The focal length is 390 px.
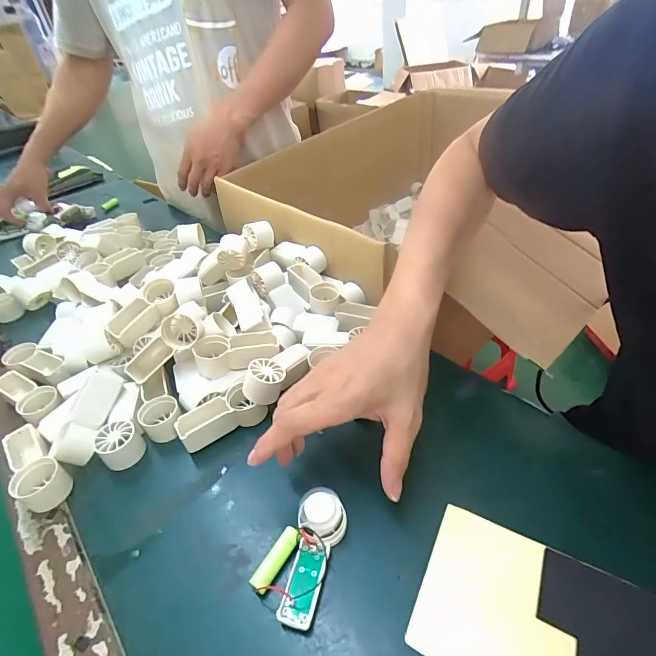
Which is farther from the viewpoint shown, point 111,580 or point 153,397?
point 153,397

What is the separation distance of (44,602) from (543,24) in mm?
2927

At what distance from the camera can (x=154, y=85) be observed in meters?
0.761

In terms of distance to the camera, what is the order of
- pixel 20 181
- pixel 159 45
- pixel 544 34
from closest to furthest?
pixel 159 45 < pixel 20 181 < pixel 544 34

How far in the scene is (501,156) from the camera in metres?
0.352

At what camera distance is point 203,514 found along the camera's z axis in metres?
0.352

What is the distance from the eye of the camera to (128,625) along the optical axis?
0.291 meters

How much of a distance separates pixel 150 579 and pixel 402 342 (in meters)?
0.279

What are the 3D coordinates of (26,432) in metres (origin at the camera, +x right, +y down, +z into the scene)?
(-0.310, 0.107, 0.400)

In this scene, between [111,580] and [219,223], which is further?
[219,223]

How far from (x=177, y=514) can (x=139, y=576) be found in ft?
0.170

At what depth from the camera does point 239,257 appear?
0.533 metres

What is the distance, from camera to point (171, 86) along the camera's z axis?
29.33 inches

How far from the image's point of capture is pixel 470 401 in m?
0.420

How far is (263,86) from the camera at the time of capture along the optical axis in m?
0.687

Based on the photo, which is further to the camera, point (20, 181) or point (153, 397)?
point (20, 181)

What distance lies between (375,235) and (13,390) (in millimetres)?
823

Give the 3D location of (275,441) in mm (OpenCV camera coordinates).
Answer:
(-39, 85, 291)

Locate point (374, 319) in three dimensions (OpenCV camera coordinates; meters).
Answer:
(0.042, -0.007, 0.346)

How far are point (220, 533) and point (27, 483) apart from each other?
19.7 cm

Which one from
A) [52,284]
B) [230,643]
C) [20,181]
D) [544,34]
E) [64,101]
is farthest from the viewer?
[544,34]

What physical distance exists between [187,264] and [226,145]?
27.0 cm

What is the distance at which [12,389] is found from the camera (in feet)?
1.501
